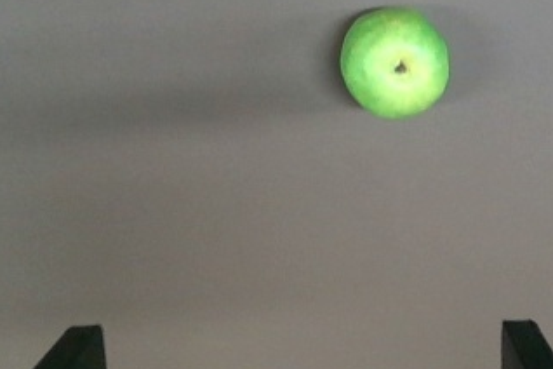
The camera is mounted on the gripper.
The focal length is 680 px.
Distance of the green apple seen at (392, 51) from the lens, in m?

0.456 meters

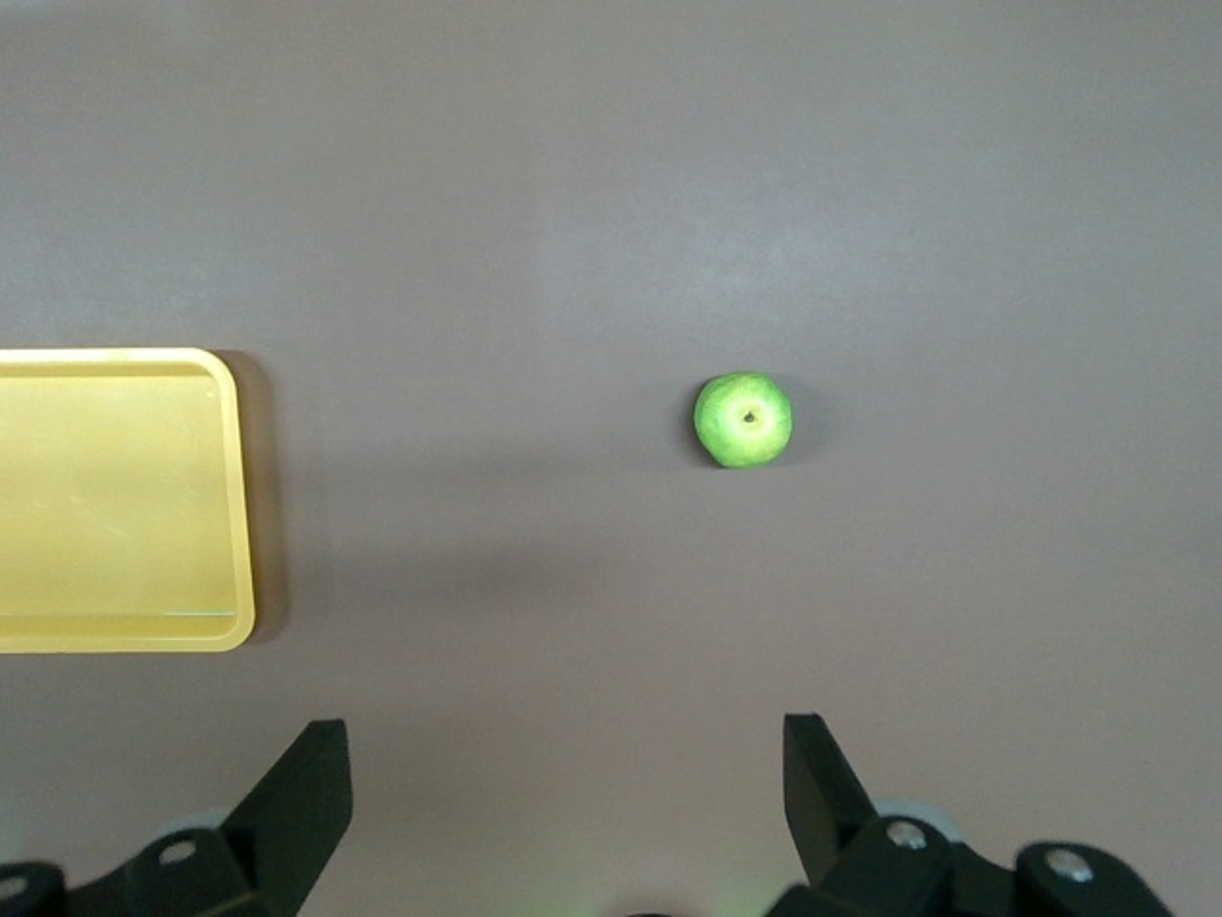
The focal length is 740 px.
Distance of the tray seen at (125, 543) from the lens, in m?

0.656 meters

